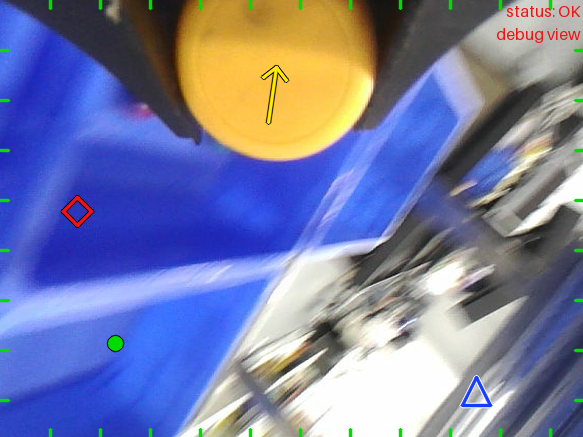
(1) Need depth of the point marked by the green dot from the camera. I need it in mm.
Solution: 782 mm
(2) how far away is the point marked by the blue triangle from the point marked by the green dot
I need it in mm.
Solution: 650 mm
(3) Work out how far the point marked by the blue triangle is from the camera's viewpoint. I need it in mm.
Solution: 941 mm
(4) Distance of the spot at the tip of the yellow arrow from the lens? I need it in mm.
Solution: 91 mm
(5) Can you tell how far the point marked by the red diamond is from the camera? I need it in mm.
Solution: 458 mm
